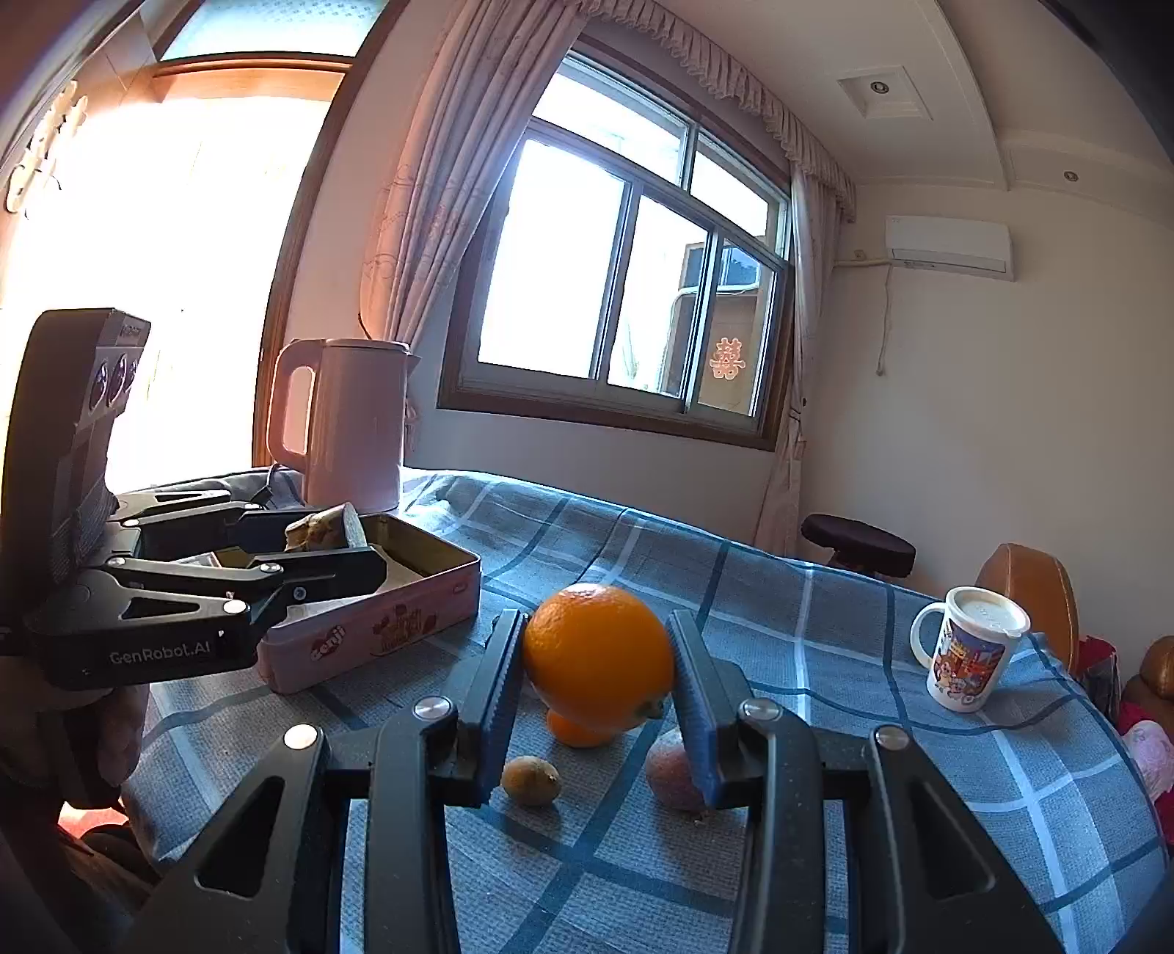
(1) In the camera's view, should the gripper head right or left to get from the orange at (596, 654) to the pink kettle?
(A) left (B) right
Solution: A
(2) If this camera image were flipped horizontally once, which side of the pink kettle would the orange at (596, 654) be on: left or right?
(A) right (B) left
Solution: B
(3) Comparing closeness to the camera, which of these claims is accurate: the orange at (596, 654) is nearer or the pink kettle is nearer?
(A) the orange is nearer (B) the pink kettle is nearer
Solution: A
